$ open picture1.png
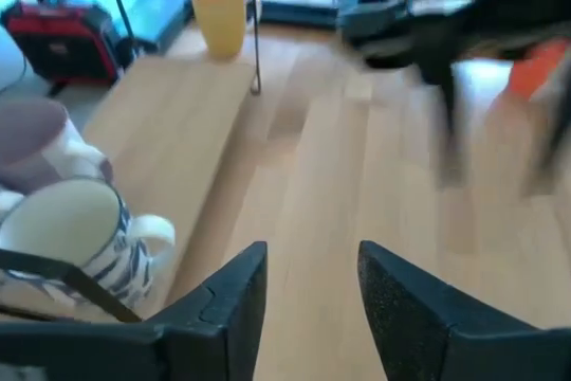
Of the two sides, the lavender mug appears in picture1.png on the left.
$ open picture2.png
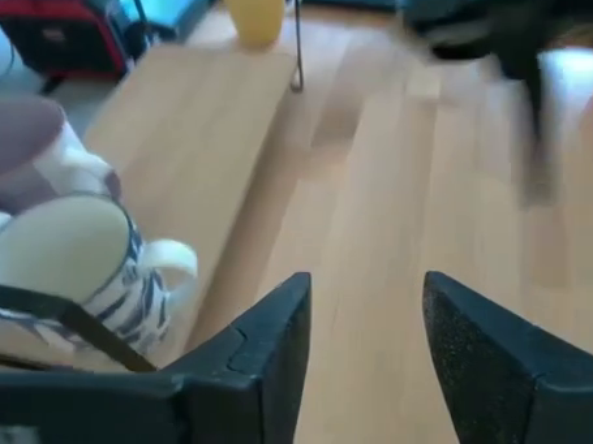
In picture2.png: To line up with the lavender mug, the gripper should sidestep left.
